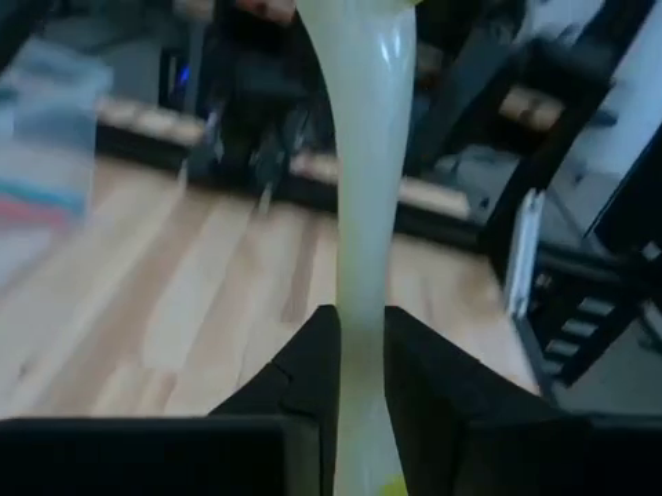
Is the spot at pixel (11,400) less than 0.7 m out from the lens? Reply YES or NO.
YES
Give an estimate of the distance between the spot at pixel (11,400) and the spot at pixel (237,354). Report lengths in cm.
15.5
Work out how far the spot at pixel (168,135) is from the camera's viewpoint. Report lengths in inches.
24.9
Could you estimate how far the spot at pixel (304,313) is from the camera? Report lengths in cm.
42.5
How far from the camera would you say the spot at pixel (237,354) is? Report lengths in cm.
36.4
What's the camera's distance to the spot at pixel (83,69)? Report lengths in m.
0.390
